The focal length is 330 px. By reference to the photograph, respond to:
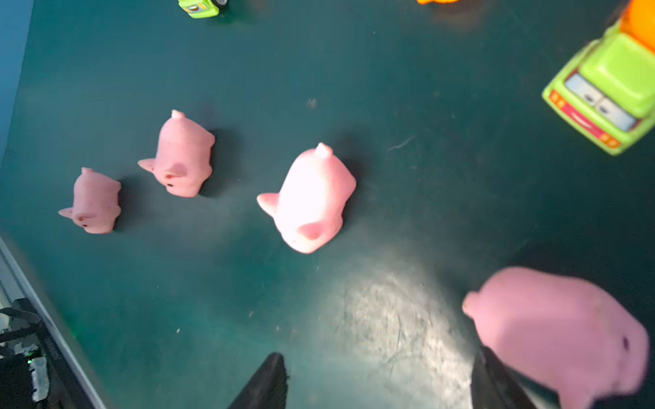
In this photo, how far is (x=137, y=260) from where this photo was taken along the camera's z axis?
0.279m

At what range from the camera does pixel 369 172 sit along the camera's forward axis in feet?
0.503

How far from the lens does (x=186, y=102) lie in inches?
9.69

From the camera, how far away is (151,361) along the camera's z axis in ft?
0.857

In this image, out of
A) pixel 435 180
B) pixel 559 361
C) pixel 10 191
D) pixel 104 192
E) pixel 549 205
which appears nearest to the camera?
pixel 559 361

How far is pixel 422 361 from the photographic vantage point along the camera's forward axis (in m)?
0.136

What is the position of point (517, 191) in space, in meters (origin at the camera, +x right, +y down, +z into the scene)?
(0.072, -0.005, 0.114)

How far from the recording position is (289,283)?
182 mm

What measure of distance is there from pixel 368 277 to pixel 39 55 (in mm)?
502

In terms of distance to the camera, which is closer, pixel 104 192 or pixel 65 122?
pixel 104 192

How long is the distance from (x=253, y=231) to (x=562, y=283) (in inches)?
6.18

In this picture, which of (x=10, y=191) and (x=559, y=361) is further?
(x=10, y=191)

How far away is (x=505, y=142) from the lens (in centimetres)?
11.7

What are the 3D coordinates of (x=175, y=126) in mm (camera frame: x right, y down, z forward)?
(-88, -44, 205)

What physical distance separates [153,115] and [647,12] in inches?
11.63

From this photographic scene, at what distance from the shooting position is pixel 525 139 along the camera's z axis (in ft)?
0.368

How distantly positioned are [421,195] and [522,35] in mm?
70

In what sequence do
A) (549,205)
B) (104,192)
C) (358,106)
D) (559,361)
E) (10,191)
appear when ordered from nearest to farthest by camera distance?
(559,361)
(549,205)
(358,106)
(104,192)
(10,191)

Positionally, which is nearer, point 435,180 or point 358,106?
point 435,180

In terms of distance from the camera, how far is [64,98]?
38.1 centimetres

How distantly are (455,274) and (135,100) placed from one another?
0.941ft

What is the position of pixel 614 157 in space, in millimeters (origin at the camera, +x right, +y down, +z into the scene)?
(96, -14, 96)

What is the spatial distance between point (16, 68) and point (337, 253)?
54.9cm
